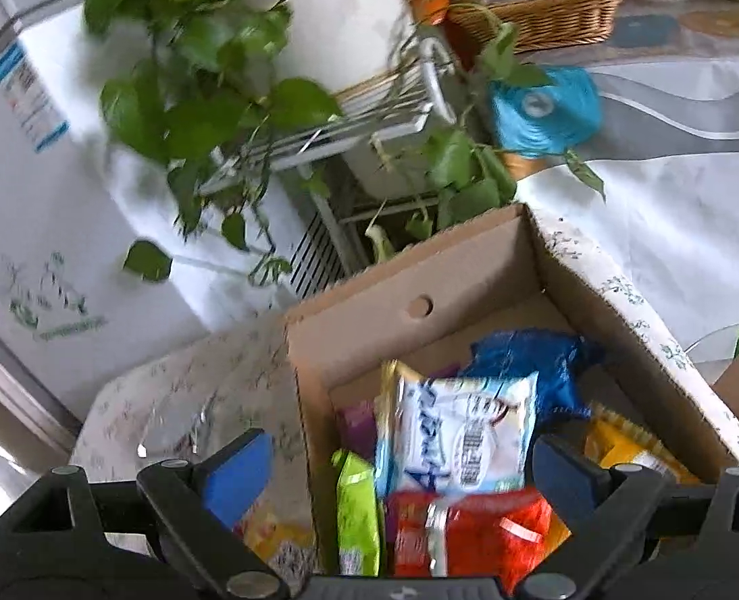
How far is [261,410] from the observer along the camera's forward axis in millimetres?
418

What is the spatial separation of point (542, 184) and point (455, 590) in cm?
47.2

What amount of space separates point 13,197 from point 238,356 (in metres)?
0.328

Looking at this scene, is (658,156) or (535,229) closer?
(535,229)

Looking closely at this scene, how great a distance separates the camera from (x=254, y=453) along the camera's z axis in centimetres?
11.4

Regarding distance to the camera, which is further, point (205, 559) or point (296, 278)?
point (296, 278)

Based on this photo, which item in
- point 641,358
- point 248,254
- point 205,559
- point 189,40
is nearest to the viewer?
point 205,559

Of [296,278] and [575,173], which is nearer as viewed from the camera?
[575,173]

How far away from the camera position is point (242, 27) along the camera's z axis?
33.4 centimetres

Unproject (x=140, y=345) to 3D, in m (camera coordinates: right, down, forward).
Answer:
(-0.293, 0.056, 0.594)

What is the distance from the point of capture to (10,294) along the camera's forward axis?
0.598 metres

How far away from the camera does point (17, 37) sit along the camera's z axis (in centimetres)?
32.2

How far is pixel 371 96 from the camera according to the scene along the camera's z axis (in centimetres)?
42.1

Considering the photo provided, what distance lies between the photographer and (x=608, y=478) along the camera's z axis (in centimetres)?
8.6

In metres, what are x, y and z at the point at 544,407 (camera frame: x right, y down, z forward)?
(0.088, 0.054, 0.238)

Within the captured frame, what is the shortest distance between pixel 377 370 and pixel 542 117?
0.905ft

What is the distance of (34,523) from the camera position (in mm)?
65

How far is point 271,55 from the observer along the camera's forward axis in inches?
13.68

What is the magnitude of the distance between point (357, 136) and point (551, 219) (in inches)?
6.67

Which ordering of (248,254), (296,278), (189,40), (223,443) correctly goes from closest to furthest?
(189,40) < (223,443) < (248,254) < (296,278)

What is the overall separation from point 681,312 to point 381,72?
1.432ft

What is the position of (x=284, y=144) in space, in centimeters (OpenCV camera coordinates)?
(-7.7, -13.8, 42.8)

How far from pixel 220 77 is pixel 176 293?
0.786 ft
